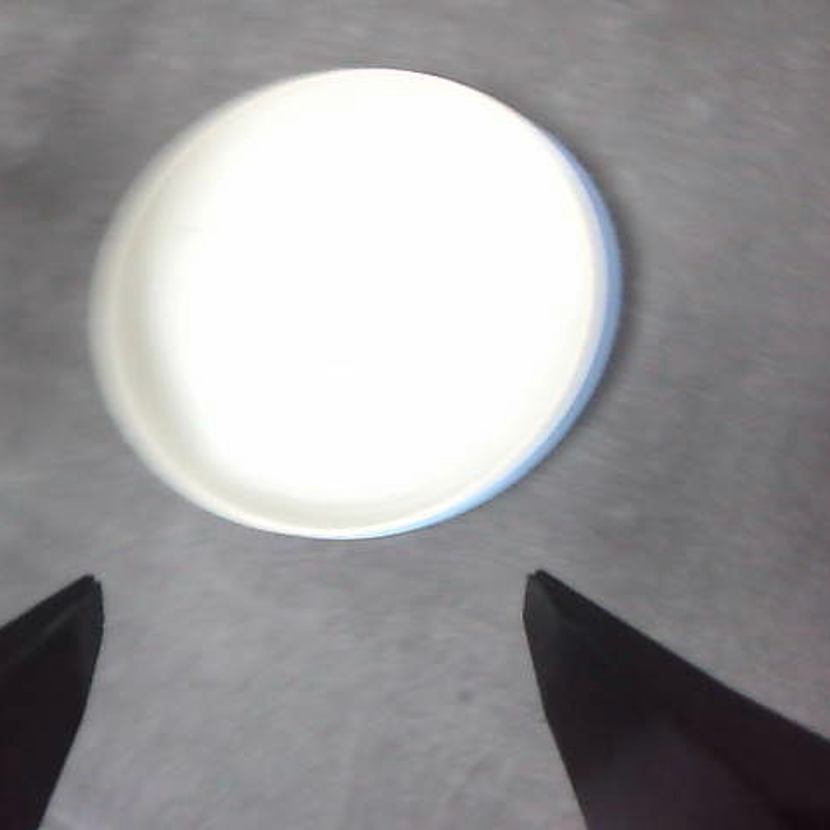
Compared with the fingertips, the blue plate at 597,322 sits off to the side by 11 cm to the right.
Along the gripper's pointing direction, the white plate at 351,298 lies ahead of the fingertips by 24 cm.
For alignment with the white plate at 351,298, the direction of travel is right.
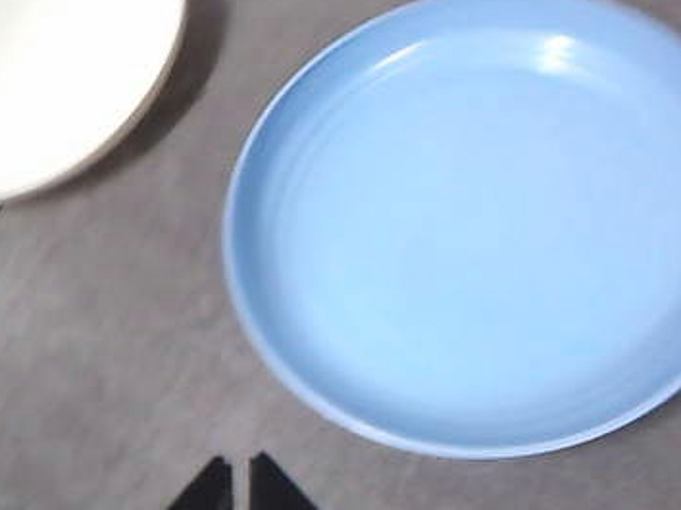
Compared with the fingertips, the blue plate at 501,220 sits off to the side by 11 cm to the right.
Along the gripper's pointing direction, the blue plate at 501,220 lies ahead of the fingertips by 23 cm.
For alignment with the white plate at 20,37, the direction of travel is left.
